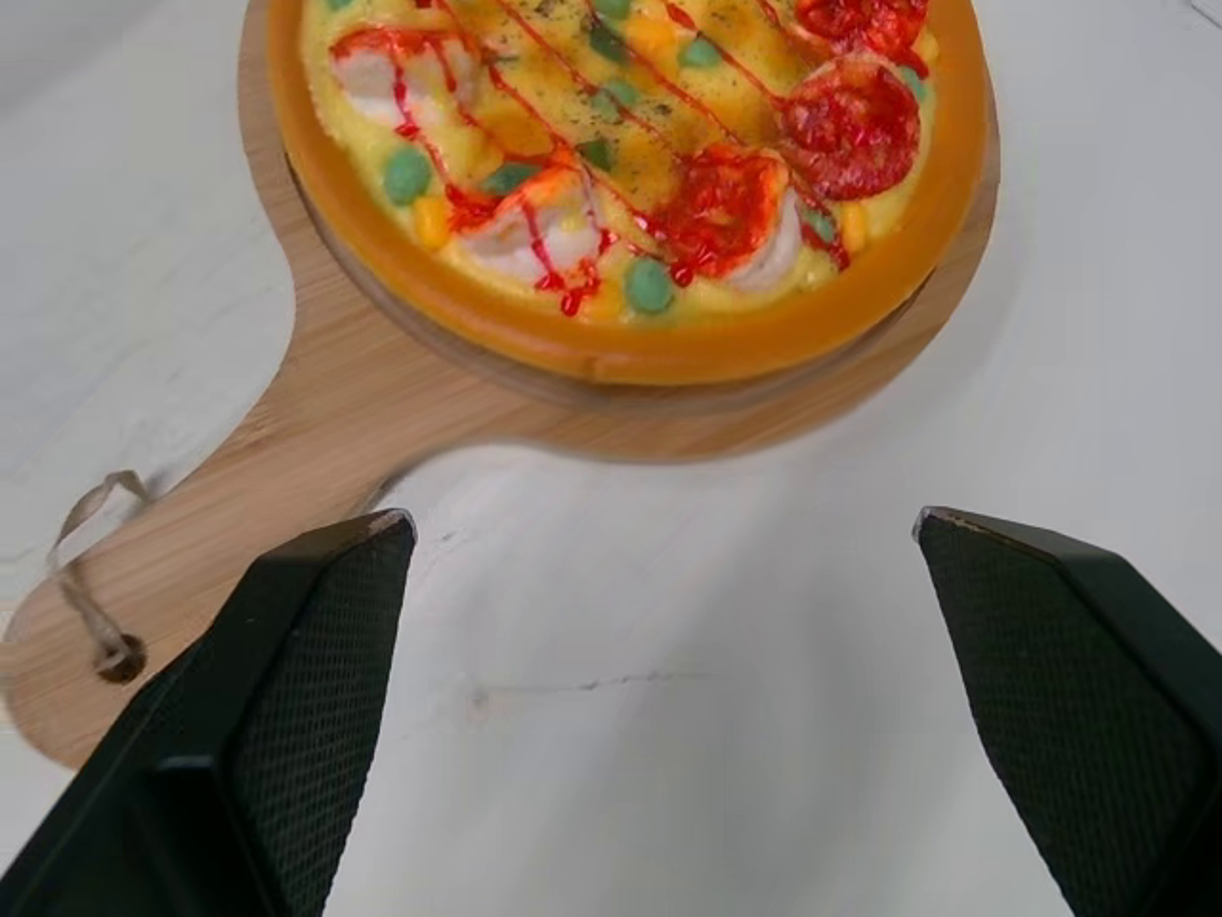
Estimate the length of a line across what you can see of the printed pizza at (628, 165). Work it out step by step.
Real size ≈ 12.7 cm
Opposite edges: (352, 165), (923, 165)
Size in the image = 923 - 352 = 571 px
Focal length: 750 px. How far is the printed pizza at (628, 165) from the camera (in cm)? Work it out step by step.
Depth = focal length * real size / size in the image = 750 * 12.7 / 571 = 16.7 cm
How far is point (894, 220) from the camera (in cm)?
16.9
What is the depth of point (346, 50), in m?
0.156
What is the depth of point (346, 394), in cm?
16.4
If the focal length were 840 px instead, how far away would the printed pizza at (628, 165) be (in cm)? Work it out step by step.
Depth = focal length * real size / size in the image = 840 * 12.7 / 571 = 18.7 cm
